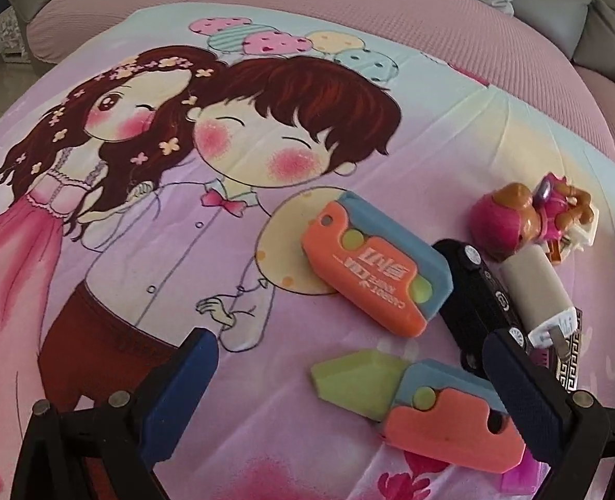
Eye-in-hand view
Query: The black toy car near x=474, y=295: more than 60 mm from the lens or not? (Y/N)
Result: Y
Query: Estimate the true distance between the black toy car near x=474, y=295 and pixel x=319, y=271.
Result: about 71 mm
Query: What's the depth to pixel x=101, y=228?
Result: about 154 mm
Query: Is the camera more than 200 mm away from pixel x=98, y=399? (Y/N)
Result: N
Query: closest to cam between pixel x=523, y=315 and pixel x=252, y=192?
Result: pixel x=523, y=315
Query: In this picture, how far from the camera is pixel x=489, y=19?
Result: about 390 mm
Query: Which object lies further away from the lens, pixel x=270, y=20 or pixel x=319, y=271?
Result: pixel x=270, y=20
